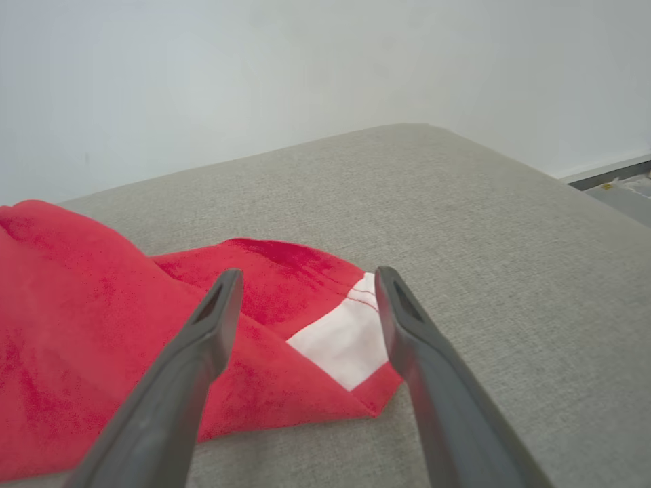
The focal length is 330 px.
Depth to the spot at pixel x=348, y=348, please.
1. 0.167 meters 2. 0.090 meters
1
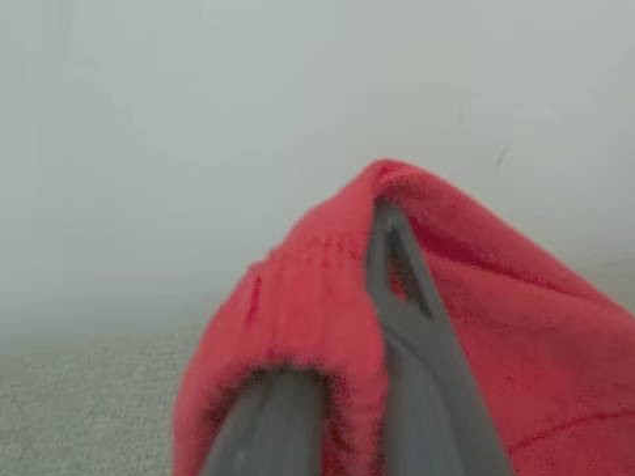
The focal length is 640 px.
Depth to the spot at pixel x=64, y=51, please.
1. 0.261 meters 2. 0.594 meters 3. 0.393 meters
3
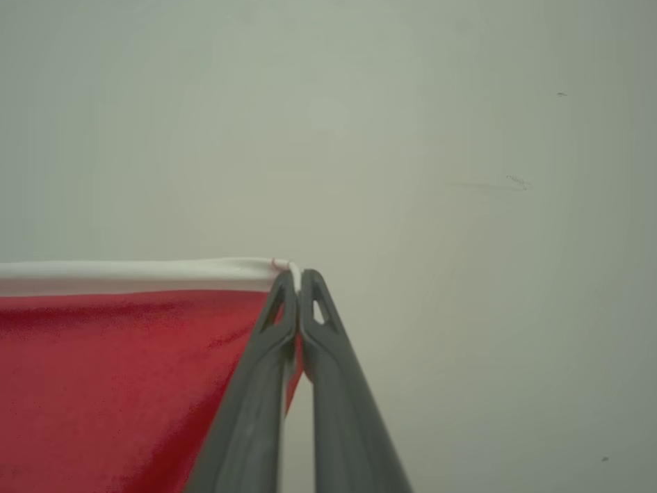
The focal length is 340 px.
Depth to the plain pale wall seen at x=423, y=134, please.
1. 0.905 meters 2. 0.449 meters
2
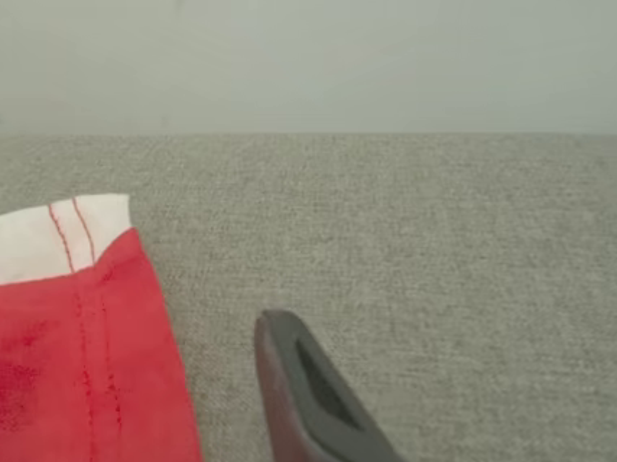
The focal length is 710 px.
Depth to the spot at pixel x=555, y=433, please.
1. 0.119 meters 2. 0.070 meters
1
